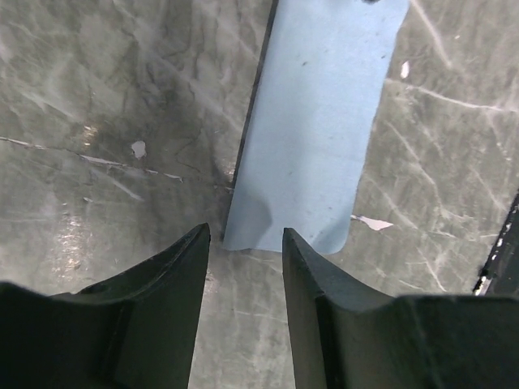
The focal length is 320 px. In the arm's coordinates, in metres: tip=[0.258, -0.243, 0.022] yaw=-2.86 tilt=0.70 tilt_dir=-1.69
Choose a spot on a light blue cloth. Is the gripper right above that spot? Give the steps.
Light blue cloth: pixel (330, 49)
Where the gripper would land: (239, 225)
Gap right in the picture ~ 0.046 m
Gap up in the picture ~ 0.086 m
Picture right, in the arm's axes = (cos(yaw), sin(yaw)) = (cos(-2.86), sin(-2.86)) = (-0.961, -0.278)
Picture up, in the arm's axes = (-sin(yaw), cos(yaw)) = (0.278, -0.961)
Move = gap right * picture right + gap up * picture up = 0.046 * (-0.961, -0.278) + 0.086 * (0.278, -0.961) = (-0.020, -0.095) m
New position = tip + move = (0.258, -0.243) + (-0.020, -0.095) = (0.238, -0.338) m
Length of the move = sqrt((-0.020)**2 + (-0.095)**2) = 0.097 m
Lined up (within 0.02 m)? 0.097 >= 0.02, so no
